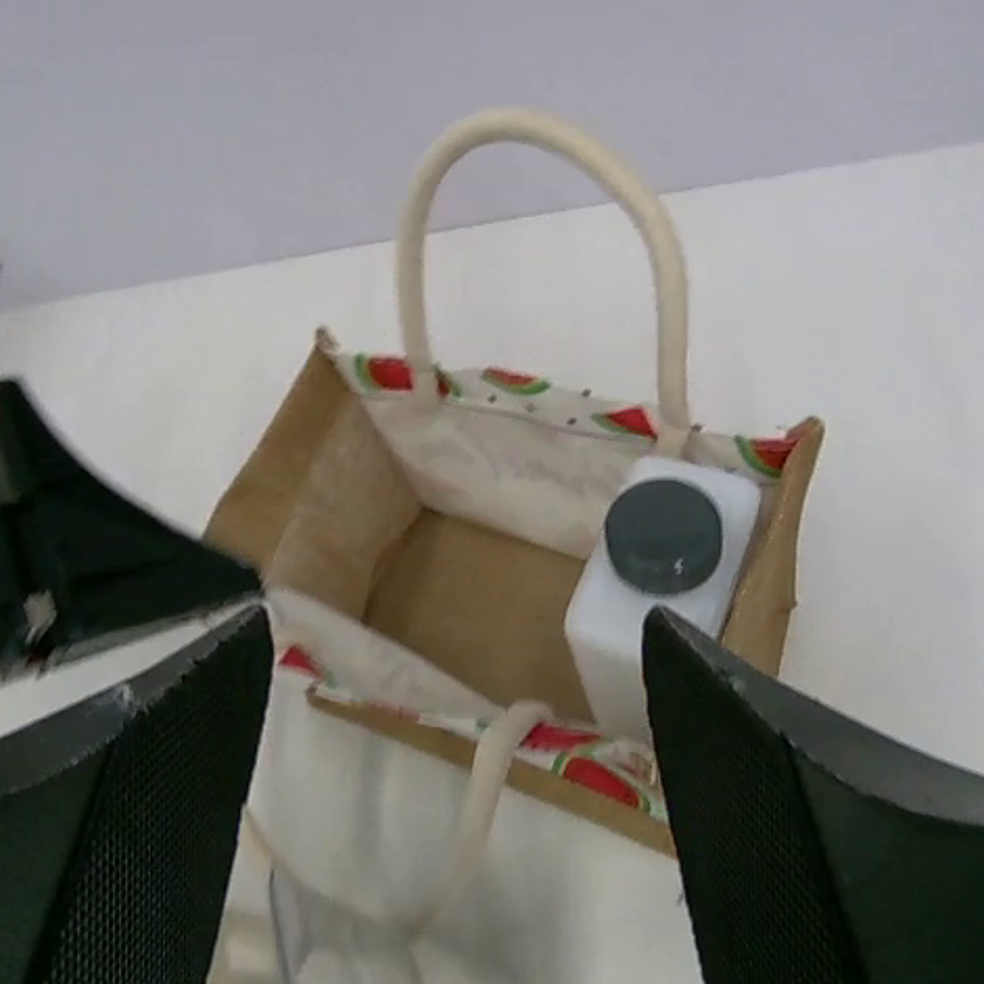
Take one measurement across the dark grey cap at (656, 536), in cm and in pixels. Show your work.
Actual size ≈ 3.5 cm
Endpoints: (604, 536), (721, 536)
Size in the image = 721 - 604 = 117 px
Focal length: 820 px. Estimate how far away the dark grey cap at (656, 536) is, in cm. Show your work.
Distance = focal length × actual size / size in the image = 820 × 3.5 / 117 = 24.5 cm
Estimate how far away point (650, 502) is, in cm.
25.4
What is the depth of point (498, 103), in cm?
54.1
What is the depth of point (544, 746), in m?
0.257
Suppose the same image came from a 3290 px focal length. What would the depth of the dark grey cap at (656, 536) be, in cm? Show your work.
Distance = focal length × actual size / size in the image = 3290 × 3.5 / 117 = 98.4 cm
